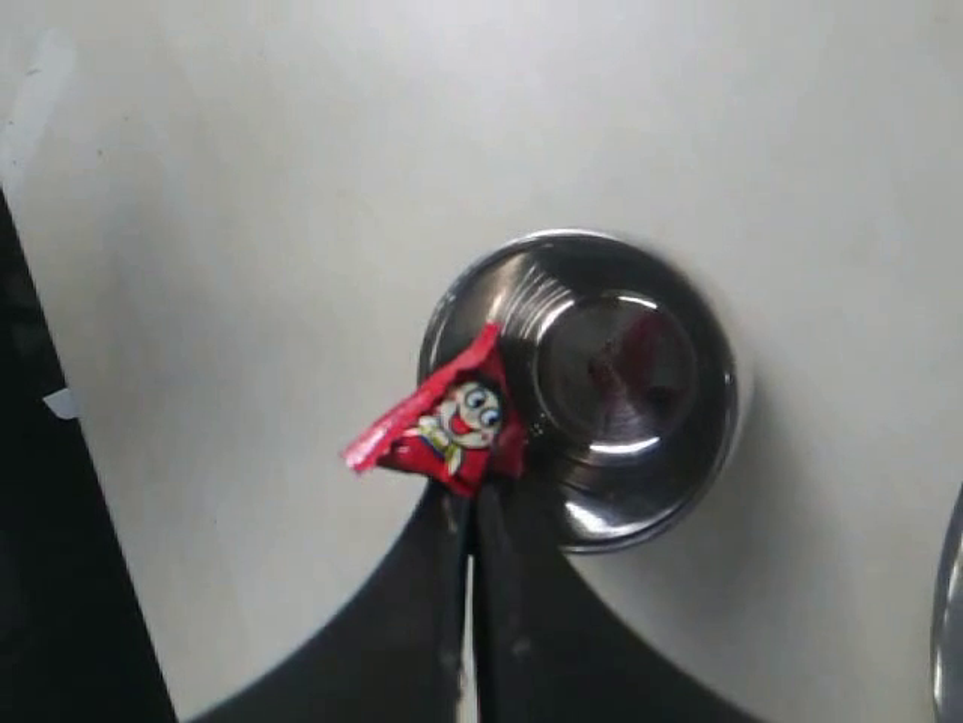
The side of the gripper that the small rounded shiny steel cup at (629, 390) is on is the right.
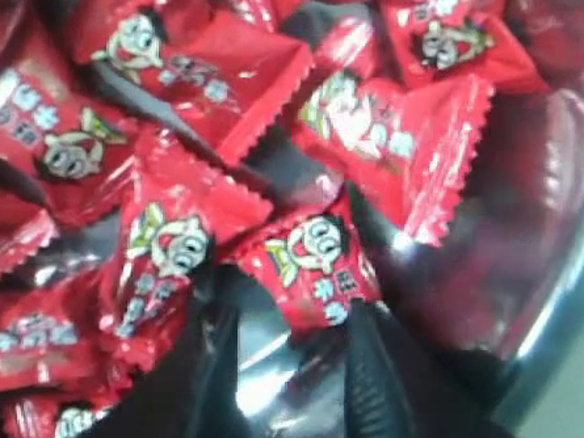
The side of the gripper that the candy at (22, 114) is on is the left.
